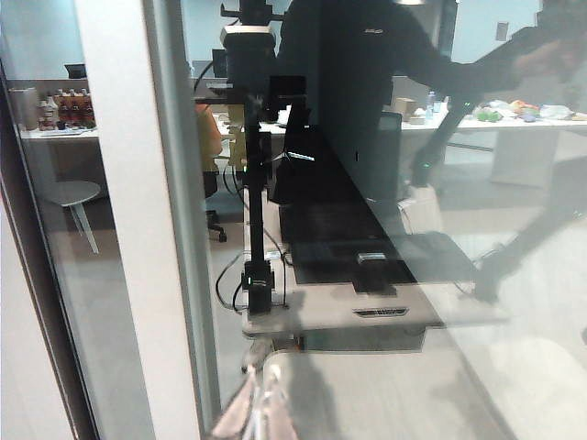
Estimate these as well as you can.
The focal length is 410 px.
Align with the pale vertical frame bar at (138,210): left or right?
Left.
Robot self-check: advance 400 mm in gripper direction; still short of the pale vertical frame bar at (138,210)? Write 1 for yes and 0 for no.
0
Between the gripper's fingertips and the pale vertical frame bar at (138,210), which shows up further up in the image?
The pale vertical frame bar at (138,210).
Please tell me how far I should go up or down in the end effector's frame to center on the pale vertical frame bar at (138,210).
47 mm down.
